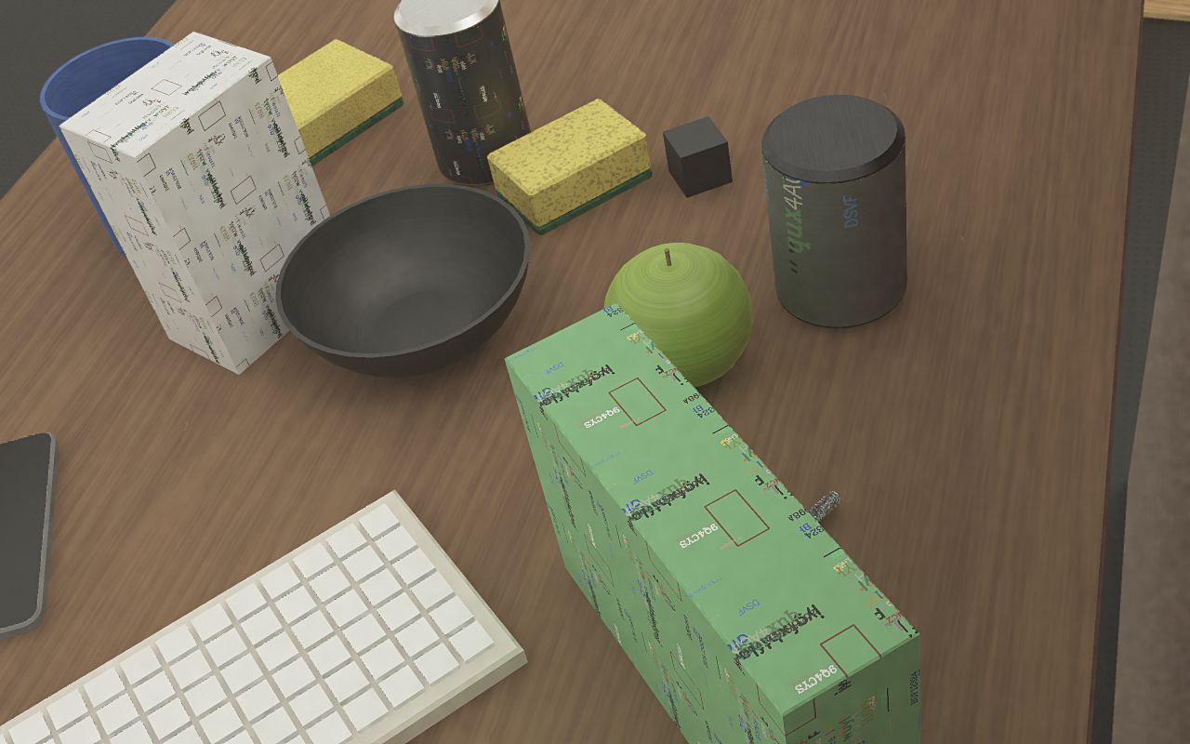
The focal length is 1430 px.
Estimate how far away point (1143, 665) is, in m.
1.230
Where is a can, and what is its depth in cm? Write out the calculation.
Location: (837, 209)
Edges: (832, 95), (836, 327)
Apparent span = √((836 - 832)² + (327 - 95)²) = 232 px
Actual span ≈ 12.6 cm
Depth = focal length × actual span / apparent span = 1430 × 12.6 / 232 = 77.7 cm
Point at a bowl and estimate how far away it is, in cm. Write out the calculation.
Location: (405, 279)
Edges: (284, 322), (529, 241)
Apparent span = √((529 - 284)² + (322 - 241)²) = 258 px
Actual span ≈ 14.7 cm
Depth = focal length × actual span / apparent span = 1430 × 14.7 / 258 = 81.5 cm
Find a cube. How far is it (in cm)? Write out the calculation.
Location: (697, 156)
Edges: (687, 124), (709, 189)
Apparent span = √((709 - 687)² + (189 - 124)²) = 69 px
Actual span ≈ 4.3 cm
Depth = focal length × actual span / apparent span = 1430 × 4.3 / 69 = 89.1 cm
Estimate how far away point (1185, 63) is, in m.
2.442
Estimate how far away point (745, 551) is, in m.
0.512
